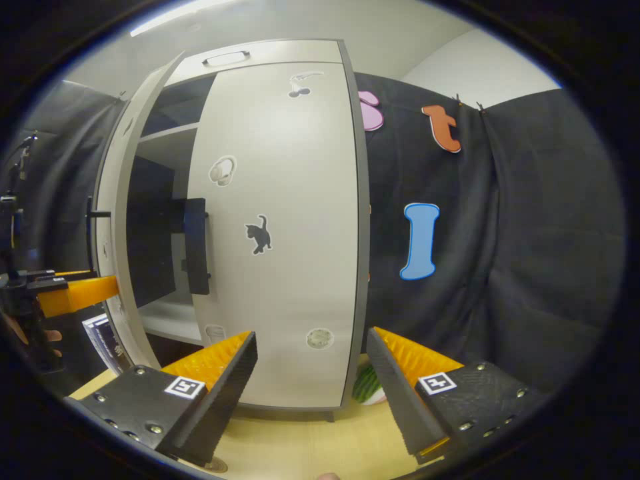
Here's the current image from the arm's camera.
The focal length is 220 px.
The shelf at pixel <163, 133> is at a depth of 306 mm.
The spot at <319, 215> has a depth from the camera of 283 mm.
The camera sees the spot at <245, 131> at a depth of 266 mm.
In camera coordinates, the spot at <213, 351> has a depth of 103 mm.
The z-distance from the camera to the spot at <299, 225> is 281 mm.
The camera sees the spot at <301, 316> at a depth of 288 mm.
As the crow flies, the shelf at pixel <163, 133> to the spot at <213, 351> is 475 mm.
